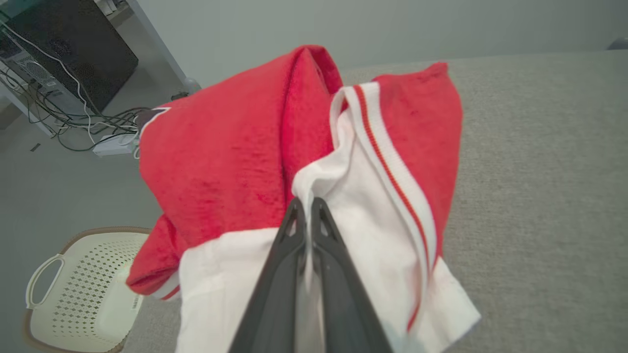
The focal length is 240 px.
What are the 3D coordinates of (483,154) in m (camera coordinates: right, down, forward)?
(0.128, -0.025, 0.181)

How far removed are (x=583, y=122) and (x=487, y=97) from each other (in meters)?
0.074

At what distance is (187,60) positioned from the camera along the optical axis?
570 millimetres

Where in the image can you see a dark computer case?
(64,44)

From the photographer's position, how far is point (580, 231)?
0.439ft

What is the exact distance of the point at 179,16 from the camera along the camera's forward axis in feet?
1.591

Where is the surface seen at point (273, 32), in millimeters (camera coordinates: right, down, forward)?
(-86, -320, 489)

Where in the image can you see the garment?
[231,156]

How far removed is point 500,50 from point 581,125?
1.264 feet

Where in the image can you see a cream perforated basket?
(79, 289)

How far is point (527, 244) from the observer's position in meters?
0.137

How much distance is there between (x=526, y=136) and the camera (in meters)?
0.182

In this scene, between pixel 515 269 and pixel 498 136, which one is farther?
pixel 498 136

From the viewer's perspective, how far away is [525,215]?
147 mm

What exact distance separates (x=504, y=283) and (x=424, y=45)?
1.609 ft

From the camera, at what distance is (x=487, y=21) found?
16.38 inches

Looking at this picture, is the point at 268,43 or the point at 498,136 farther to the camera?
the point at 268,43

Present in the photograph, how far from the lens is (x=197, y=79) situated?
0.613 metres

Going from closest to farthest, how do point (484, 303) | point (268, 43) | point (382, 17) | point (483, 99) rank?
point (484, 303), point (483, 99), point (382, 17), point (268, 43)

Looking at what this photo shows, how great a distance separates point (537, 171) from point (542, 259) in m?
0.067
